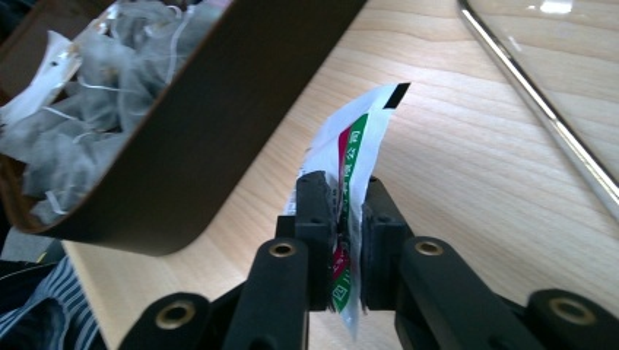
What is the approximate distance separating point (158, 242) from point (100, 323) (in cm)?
7.3

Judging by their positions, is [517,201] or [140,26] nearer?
[517,201]

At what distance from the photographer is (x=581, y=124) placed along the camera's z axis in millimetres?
113

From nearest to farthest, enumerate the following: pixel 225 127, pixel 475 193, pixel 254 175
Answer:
pixel 475 193
pixel 225 127
pixel 254 175

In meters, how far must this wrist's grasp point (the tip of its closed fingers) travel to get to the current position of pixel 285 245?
0.05

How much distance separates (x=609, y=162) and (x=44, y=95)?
297mm

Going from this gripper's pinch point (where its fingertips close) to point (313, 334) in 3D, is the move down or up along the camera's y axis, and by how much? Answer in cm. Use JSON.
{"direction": "down", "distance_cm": 5.8}

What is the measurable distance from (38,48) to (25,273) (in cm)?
25.6

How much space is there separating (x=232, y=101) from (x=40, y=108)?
0.482ft

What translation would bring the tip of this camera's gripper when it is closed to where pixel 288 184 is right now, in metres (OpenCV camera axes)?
(-0.019, -0.002, 0.048)

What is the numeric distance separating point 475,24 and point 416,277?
5.38 inches

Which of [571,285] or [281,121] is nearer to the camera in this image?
[571,285]

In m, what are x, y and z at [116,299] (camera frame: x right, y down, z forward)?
(-0.113, 0.073, 0.185)

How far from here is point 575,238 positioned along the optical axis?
0.334ft

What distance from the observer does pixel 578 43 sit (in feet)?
0.41

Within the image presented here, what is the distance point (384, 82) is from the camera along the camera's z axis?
6.20 inches

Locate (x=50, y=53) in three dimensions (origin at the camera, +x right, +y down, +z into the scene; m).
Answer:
(-0.197, -0.093, 0.240)

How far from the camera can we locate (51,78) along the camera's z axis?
0.695ft

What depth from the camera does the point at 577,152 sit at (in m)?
0.11

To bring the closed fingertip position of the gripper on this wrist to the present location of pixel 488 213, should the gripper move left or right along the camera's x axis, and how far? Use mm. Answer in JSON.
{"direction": "right", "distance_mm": 57}

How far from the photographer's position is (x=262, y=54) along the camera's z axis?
0.482ft

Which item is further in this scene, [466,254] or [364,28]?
[364,28]

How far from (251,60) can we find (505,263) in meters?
0.13

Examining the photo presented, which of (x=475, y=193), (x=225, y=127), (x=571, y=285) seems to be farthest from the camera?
(x=225, y=127)

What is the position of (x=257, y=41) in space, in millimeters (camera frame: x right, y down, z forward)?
(-23, -60, 142)

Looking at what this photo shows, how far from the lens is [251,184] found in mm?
171

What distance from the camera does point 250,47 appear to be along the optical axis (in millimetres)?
141
